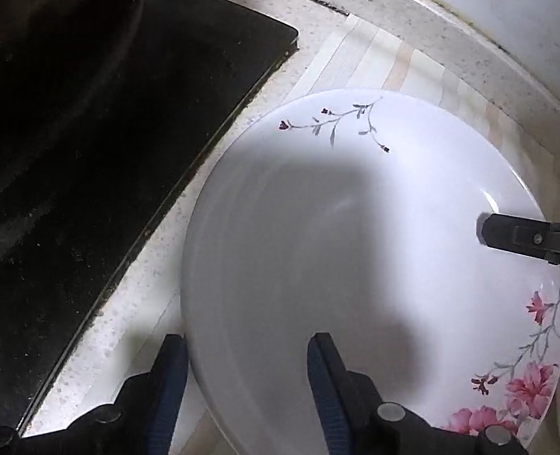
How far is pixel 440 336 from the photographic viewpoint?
170mm

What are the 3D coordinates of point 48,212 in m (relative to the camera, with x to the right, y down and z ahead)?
(-0.116, -0.009, 0.161)

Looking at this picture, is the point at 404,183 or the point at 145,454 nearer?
the point at 145,454

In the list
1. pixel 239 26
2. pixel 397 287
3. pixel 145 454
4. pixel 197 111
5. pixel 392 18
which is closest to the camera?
pixel 145 454

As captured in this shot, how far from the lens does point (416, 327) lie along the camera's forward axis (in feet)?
0.560

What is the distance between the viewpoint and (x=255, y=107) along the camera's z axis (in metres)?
0.213

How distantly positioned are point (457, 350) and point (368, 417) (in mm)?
118

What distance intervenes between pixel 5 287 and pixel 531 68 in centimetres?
42.7

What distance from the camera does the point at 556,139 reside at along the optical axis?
0.922 feet

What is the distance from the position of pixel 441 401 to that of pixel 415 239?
8.3 centimetres

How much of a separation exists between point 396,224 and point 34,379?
194mm

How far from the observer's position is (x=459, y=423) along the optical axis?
14.5 centimetres

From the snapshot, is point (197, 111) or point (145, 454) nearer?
point (145, 454)

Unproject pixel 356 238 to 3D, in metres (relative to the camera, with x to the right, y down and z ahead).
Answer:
(0.038, 0.005, 0.179)

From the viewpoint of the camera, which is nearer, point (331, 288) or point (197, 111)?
point (331, 288)

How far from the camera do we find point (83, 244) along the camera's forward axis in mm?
161

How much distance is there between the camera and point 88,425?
0.065 meters

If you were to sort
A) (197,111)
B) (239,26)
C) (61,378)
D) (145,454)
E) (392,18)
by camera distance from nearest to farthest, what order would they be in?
(145,454) < (61,378) < (197,111) < (239,26) < (392,18)

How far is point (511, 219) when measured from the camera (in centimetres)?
17.3

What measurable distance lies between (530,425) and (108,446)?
19.6 cm

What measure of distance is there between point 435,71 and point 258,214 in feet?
0.726

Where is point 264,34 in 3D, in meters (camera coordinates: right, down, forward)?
(-0.009, -0.138, 0.238)

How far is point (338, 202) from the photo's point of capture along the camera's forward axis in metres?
0.179
